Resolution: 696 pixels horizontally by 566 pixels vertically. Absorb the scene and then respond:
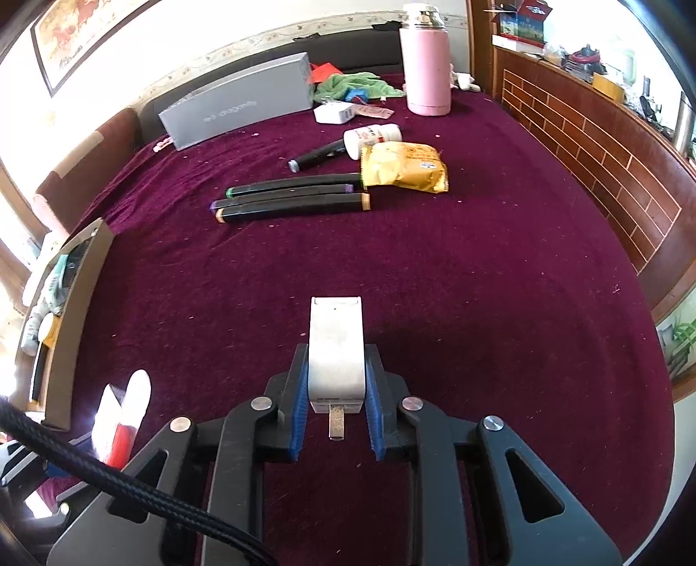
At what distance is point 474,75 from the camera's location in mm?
1013

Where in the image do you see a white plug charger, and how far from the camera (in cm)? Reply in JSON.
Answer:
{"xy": [335, 348], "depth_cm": 10.9}

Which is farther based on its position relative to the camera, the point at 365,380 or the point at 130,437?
the point at 130,437

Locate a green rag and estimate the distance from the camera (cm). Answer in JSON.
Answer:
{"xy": [352, 85], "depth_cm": 40.5}

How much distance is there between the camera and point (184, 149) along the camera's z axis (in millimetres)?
421

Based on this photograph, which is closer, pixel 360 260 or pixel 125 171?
pixel 360 260

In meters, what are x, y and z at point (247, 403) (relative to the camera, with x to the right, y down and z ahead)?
(-0.028, 0.037, 0.076)

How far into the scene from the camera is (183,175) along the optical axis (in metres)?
0.349

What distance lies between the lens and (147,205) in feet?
1.065

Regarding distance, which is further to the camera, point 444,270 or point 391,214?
point 391,214

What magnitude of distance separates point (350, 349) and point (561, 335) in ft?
0.473

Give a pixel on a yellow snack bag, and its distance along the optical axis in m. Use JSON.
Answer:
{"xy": [402, 172], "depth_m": 0.206}

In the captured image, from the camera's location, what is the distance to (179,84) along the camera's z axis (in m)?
1.113

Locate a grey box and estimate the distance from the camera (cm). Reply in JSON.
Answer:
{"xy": [239, 109], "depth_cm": 37.4}

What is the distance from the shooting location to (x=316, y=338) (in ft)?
0.369

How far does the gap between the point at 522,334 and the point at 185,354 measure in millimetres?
231

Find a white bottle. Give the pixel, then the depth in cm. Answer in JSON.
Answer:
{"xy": [372, 137], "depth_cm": 24.6}

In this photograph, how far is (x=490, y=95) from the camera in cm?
93.3

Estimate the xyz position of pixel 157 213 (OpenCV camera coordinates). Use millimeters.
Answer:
(-242, -99, 298)

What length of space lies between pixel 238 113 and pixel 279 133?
0.384 feet

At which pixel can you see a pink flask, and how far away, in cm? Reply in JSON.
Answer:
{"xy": [425, 72], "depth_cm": 26.5}

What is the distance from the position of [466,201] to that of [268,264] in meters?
0.177

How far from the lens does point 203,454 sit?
6.3 centimetres
